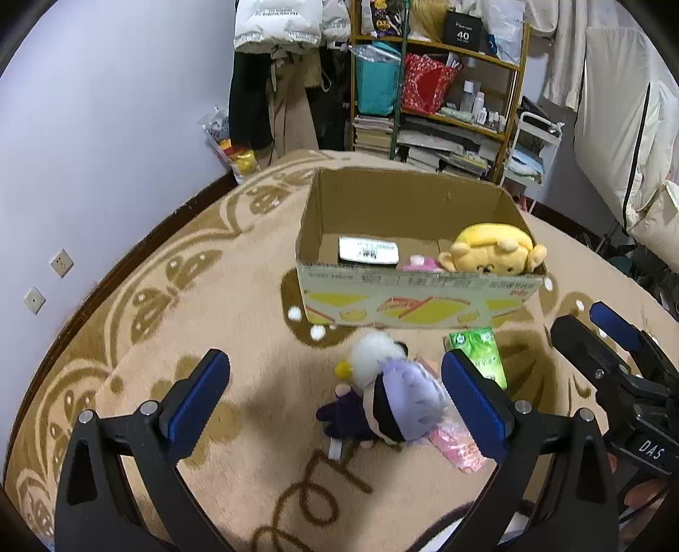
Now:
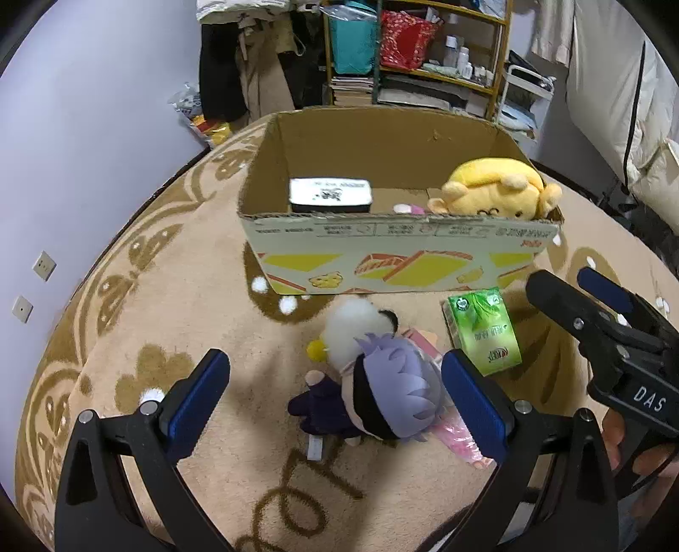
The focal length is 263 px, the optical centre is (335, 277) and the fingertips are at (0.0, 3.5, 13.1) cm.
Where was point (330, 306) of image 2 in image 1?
[353, 335]
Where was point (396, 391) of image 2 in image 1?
[406, 401]
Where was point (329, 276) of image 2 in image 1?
[356, 311]
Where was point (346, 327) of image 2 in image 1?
[369, 352]
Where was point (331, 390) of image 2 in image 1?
[355, 400]
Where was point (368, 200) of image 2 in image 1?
[396, 259]
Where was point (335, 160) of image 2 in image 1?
[365, 214]
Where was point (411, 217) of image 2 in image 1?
[426, 273]
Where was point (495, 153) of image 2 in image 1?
[496, 216]
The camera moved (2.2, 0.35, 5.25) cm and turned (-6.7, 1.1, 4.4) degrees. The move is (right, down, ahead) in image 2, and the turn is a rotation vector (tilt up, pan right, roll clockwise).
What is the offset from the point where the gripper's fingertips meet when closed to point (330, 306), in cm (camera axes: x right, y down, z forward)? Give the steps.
Match in image 1: (353, 335)
Lens distortion: small
Without the rotation = (353, 335) rotated by (6.7, -1.1, -4.4) degrees = (351, 302)
Parallax in x = 351 - 330 = 21 px
Pixels from centre = 351 - 335 = 16 px
Depth = (focal length × move right - pixels from centre × move ahead) / parallax = (263 × 2.2 - 16 × 5.25) / 21 = (578.6 - 84) / 21 = 494.6 / 21 = 23.6 cm
Right of the camera = (x - centre x) × depth / focal length = (330 - 335) × 23.6 / 263 = -0.4 cm
Down from the camera = (y - centre y) × depth / focal length = (306 - 277) × 23.6 / 263 = 2.6 cm
From the fingertips = (right, down, depth) - fingertips = (-0.4, 2.6, 23.6) - (0.0, 3.5, 13.1) = (-0.4, -0.9, 10.5) cm
Between the fingers? no
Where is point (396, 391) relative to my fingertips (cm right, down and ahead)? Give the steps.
Match in image 1: (406, 401)
Lens distortion: too large to triangulate
Depth ≈ 13.6 cm
Right of the camera ≈ 3.4 cm
Down from the camera ≈ 6.5 cm
From the fingertips = (right, down, depth) - fingertips = (3.4, 6.5, 13.6) - (0.0, 3.5, 13.1) = (3.4, 3.0, 0.5) cm
Between the fingers? no
